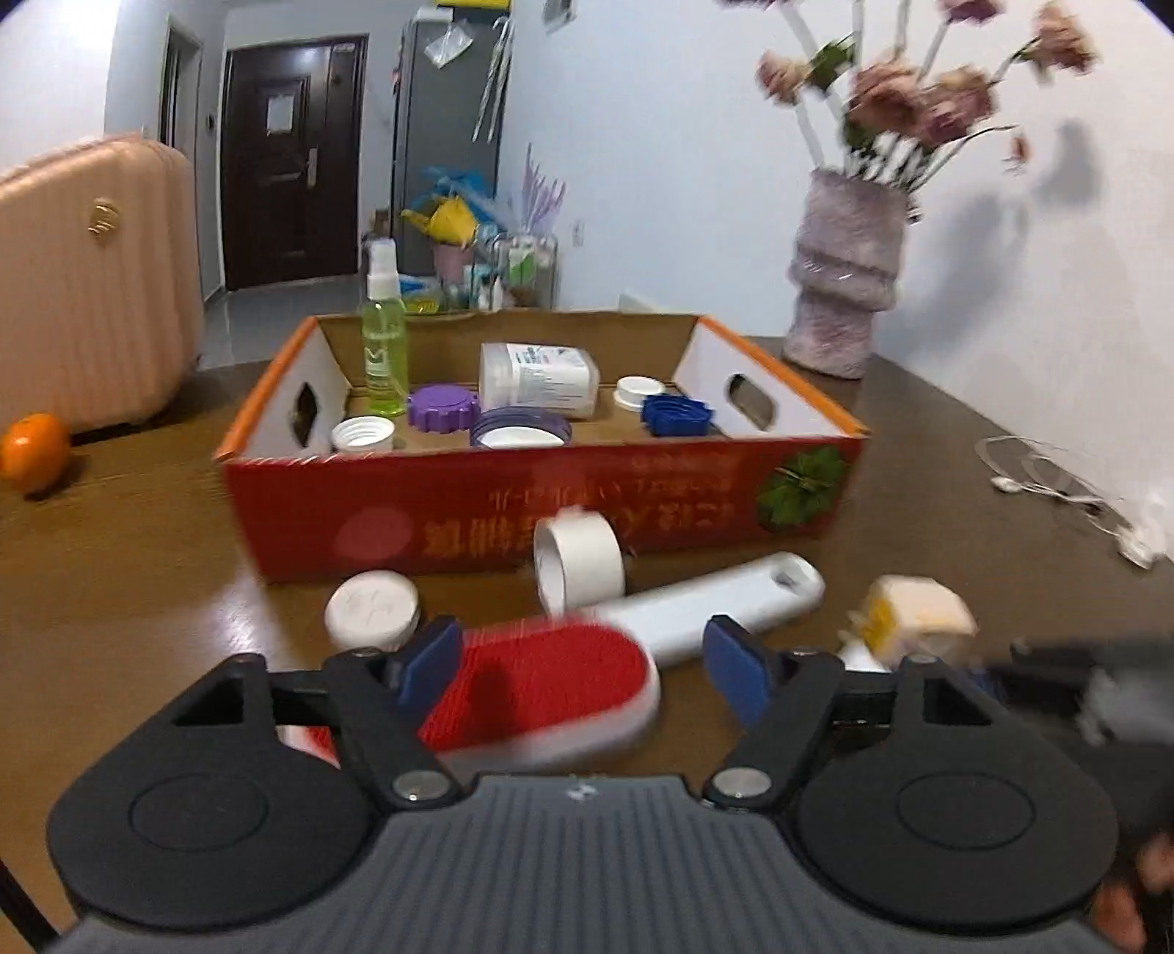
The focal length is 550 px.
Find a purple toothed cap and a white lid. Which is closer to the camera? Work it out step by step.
Purple toothed cap: pixel (442, 409), depth ~ 36.8 cm
White lid: pixel (373, 607), depth ~ 22.1 cm
Compare the depths: 22.1 < 36.8
Closer to the camera: white lid
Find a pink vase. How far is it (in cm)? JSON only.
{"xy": [845, 266], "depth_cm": 51.6}
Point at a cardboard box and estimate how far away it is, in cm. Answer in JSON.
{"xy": [442, 501], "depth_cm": 23.1}
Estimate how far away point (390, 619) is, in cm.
21.7
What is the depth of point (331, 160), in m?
3.451
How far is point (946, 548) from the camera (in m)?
0.318
